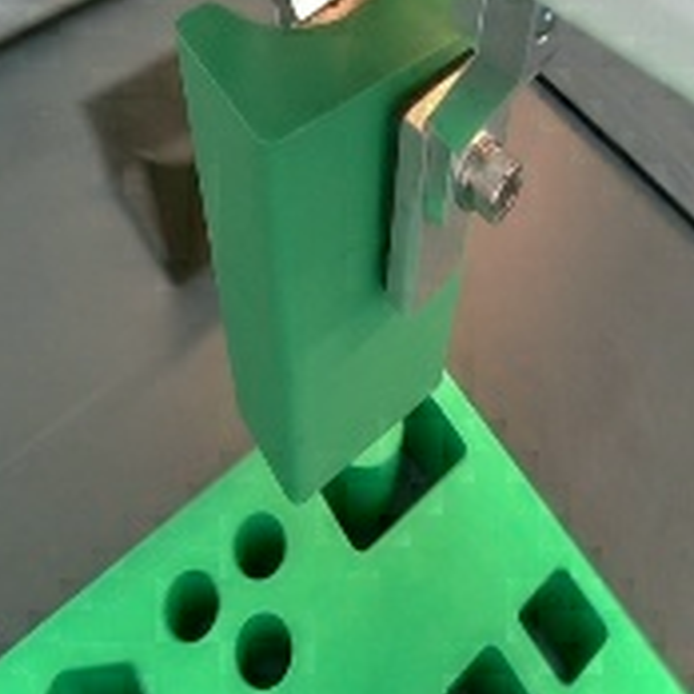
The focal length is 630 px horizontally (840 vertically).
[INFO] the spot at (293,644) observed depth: 0.235 m
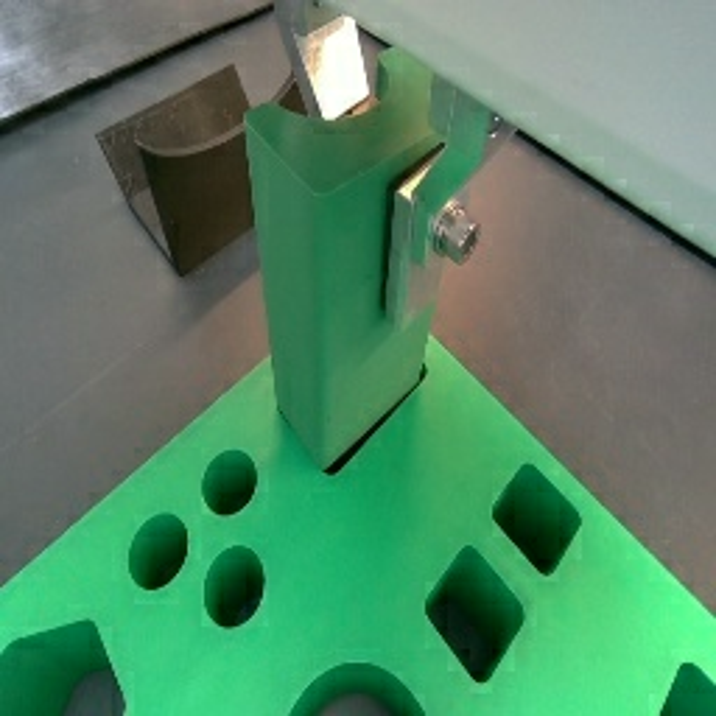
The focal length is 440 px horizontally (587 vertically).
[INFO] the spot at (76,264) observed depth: 0.310 m
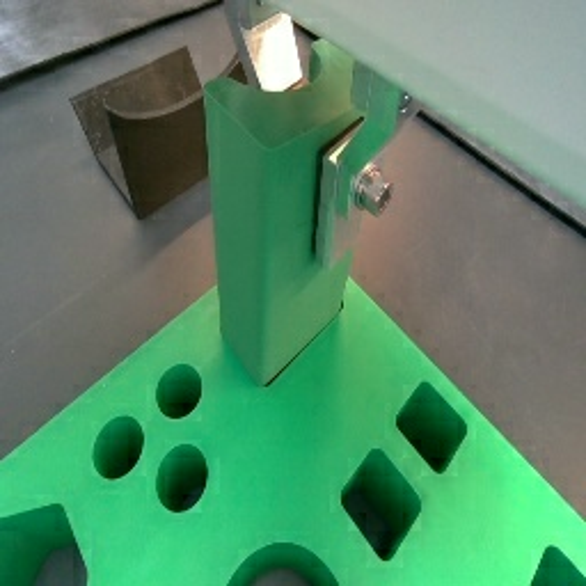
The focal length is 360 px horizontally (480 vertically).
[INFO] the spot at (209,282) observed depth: 0.271 m
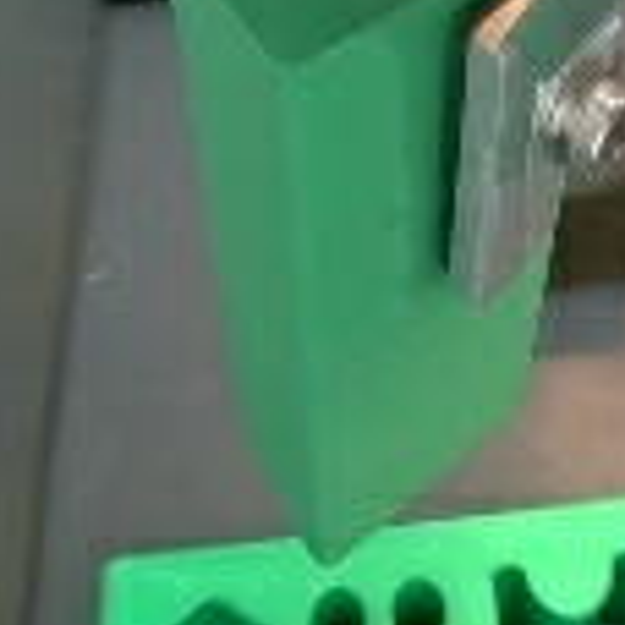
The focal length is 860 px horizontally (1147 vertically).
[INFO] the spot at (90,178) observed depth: 0.531 m
